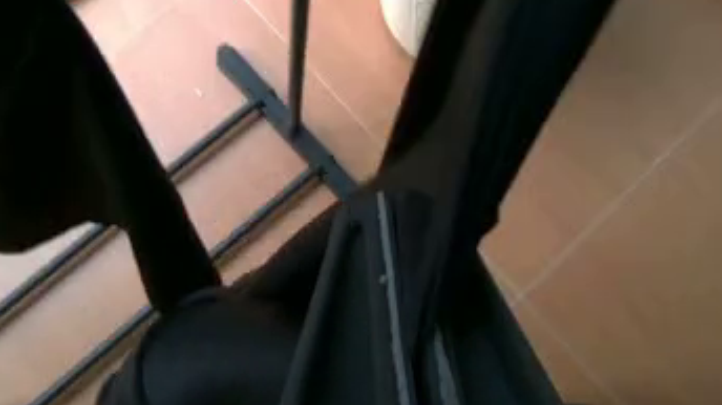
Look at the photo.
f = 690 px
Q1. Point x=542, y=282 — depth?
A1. 120 cm.

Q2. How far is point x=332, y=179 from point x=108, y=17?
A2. 52 cm.

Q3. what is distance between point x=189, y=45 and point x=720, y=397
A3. 113 cm.

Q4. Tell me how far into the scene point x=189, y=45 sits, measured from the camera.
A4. 128 cm.

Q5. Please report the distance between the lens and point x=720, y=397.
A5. 116 cm.

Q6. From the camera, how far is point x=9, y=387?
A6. 114 cm.

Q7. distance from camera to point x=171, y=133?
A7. 122 cm.

